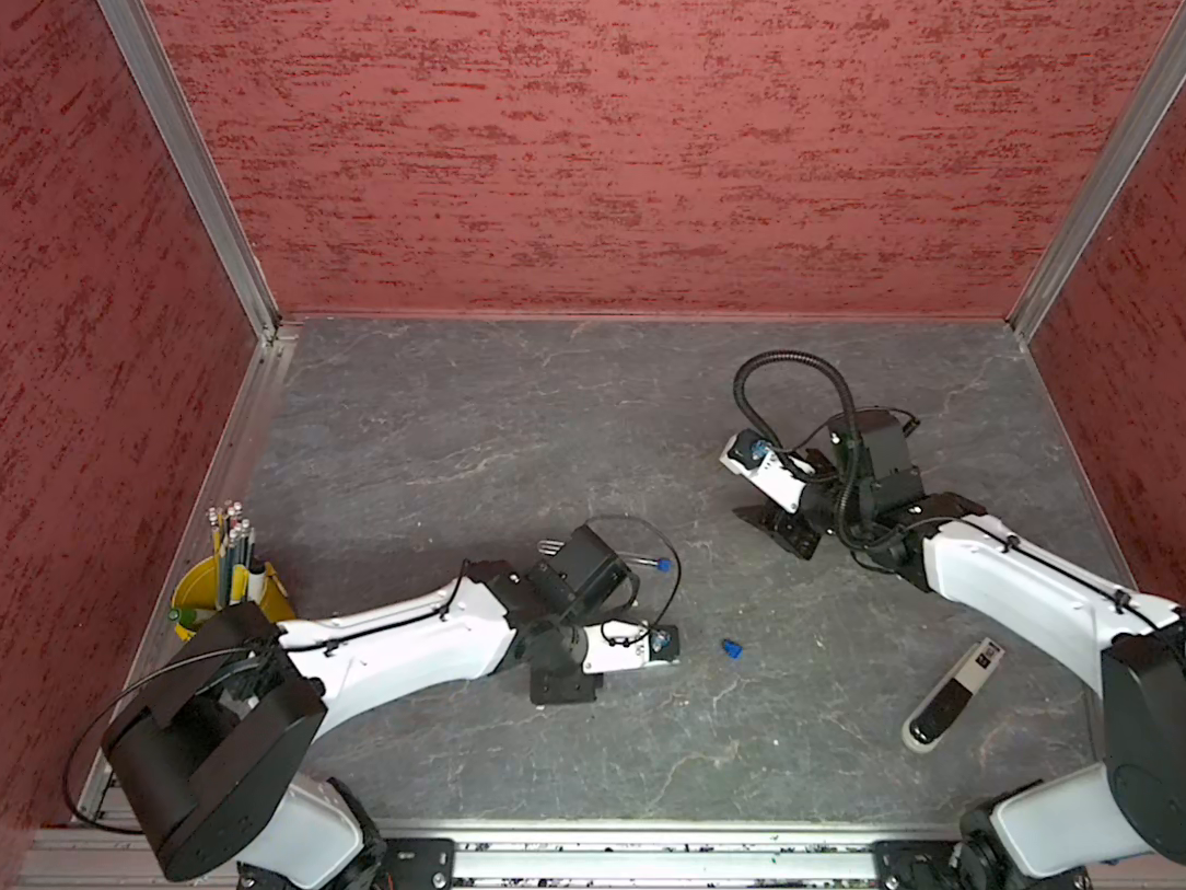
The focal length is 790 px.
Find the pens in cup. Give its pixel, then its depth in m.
(233, 535), 0.802 m
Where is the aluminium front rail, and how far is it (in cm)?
(498, 881), 77.0 cm
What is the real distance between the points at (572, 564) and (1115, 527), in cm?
80.0
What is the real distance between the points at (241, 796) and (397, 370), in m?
0.796
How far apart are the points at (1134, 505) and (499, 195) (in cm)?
92.6
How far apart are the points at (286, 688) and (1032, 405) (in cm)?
104.3
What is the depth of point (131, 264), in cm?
93.2
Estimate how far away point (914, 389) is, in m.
1.158
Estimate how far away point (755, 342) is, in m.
1.211
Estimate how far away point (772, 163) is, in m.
1.037
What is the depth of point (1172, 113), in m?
0.954
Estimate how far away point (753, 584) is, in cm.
96.0
